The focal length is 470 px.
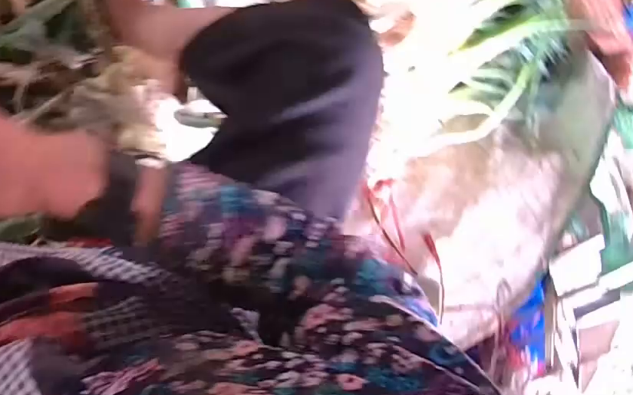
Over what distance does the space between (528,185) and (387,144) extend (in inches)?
15.68

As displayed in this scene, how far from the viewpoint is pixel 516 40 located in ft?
3.46

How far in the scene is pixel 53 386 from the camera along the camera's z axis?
0.724 ft

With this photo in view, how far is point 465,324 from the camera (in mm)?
1061

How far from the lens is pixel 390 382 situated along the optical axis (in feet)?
0.81

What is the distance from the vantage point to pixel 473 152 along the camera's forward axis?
43.29 inches

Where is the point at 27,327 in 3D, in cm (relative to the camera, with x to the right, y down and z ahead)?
(-19.5, 9.4, 27.4)

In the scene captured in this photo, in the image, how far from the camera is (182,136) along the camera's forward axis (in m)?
0.72

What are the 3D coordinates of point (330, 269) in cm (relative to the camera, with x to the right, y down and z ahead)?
(1.0, 4.8, 31.8)

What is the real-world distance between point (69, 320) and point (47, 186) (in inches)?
4.44

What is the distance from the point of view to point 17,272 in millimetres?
345

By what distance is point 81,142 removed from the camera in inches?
9.73

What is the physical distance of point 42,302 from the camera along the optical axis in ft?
0.99

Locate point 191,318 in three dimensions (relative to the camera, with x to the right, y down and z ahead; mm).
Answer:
(-92, 94, 345)
